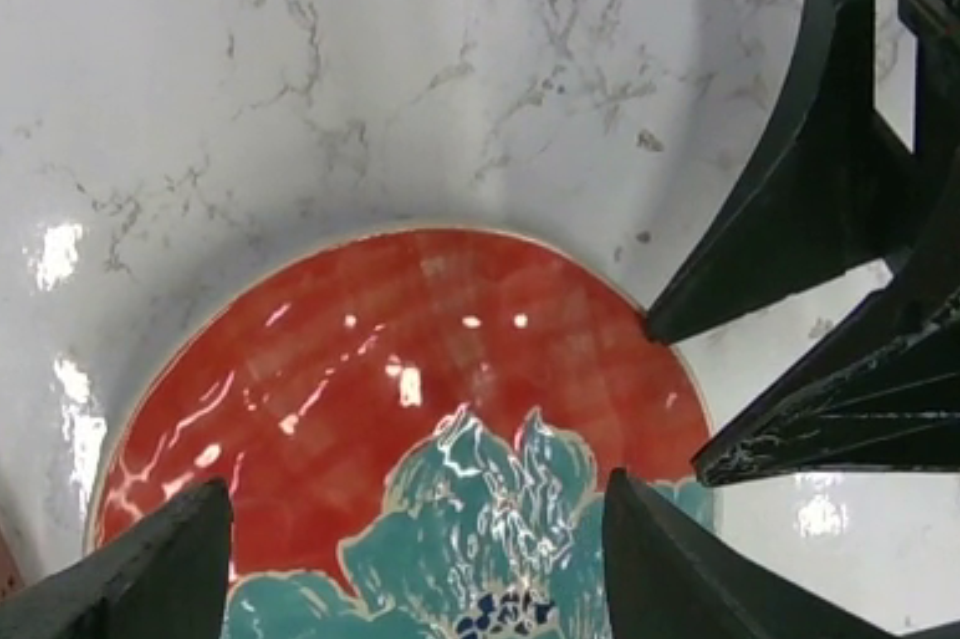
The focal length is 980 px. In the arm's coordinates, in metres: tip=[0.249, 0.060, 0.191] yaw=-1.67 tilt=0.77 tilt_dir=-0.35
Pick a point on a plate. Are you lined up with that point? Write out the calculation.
Plate: at (416, 409)
Spot straight below the gripper: (296, 364)
Error right in the image ~ 0.041 m
Error up in the image ~ -0.018 m
Image right, in the arm's axes = (cos(yaw), sin(yaw)) = (cos(-1.67), sin(-1.67)) = (-0.099, -0.995)
Image up, in the arm's axes = (-sin(yaw), cos(yaw)) = (0.995, -0.099)
Move = error right * image right + error up * image up = 0.041 * (-0.099, -0.995) + (-0.018) * (0.995, -0.099) = (-0.022, -0.039) m
Target = tip + move = (0.249, 0.060) + (-0.022, -0.039) = (0.227, 0.021) m
Distance to move = sqrt((-0.022)**2 + (-0.039)**2) = 0.045 m
Lined up (within 0.02 m)? 0.045 >= 0.02, so no
